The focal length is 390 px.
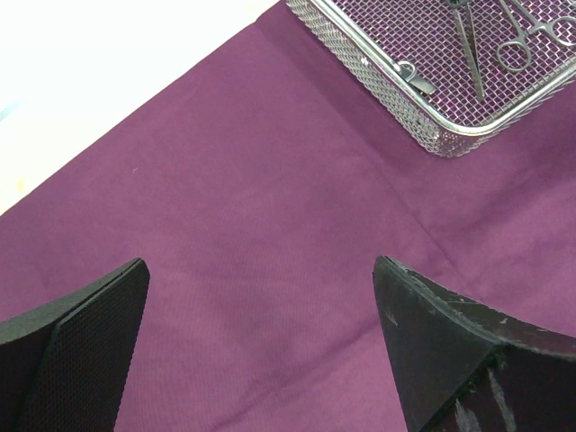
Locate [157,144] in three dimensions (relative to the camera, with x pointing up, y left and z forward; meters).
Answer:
(0.071, 0.130, 0.377)

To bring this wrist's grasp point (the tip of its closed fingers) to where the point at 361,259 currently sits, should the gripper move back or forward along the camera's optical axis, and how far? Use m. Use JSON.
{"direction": "forward", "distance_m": 0.169}

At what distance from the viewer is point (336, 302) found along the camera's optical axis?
313 mm

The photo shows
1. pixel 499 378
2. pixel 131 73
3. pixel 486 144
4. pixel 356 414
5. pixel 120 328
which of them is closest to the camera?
pixel 499 378

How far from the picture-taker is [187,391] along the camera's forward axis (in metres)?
0.32

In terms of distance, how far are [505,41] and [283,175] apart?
21.5 centimetres

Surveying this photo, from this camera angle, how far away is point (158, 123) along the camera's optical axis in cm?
38.2

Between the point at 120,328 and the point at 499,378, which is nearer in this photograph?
the point at 499,378

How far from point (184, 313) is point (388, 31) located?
0.31 metres

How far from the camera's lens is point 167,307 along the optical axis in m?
0.34

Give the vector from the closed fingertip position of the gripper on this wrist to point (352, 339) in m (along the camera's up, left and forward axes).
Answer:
(-0.076, -0.060, 0.156)

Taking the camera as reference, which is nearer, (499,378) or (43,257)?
(499,378)

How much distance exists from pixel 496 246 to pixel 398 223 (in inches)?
2.84

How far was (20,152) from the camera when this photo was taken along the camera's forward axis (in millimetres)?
408

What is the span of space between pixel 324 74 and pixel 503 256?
21.4 cm

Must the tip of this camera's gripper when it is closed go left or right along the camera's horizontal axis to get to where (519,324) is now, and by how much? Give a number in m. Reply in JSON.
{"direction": "right", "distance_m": 0.061}

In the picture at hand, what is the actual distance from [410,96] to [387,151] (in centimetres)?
6.7

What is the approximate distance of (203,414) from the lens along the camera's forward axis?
30.9 cm

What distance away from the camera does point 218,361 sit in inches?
12.50

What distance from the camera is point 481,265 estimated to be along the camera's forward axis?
0.990ft

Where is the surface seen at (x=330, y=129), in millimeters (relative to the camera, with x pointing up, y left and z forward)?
(77, -37, 348)

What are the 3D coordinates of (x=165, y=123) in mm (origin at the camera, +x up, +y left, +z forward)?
(92, 123, 381)

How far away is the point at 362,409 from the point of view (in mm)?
292

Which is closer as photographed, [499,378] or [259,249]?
[499,378]

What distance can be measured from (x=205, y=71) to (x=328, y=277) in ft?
0.78

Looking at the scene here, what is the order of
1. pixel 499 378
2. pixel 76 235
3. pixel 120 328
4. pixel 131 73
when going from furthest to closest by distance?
pixel 131 73
pixel 76 235
pixel 120 328
pixel 499 378

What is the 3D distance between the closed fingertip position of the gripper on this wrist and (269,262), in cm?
18.3
